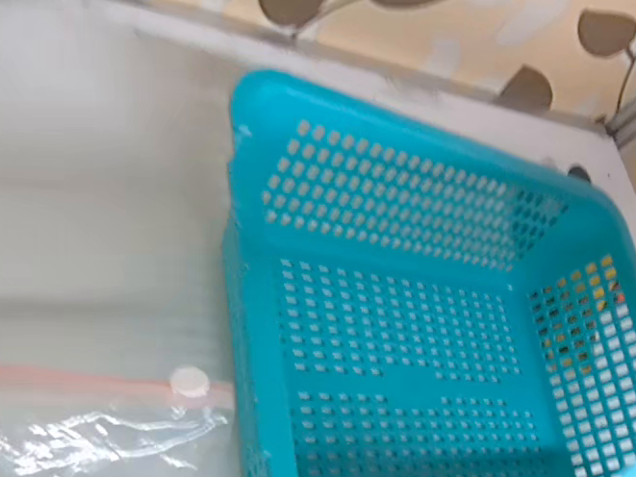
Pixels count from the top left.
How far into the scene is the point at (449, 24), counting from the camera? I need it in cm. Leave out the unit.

63.4

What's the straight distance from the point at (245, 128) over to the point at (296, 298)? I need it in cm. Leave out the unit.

12.5

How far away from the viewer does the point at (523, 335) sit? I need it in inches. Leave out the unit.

21.3

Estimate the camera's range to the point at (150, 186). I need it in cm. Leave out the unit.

42.1

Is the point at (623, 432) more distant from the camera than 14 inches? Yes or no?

Yes.

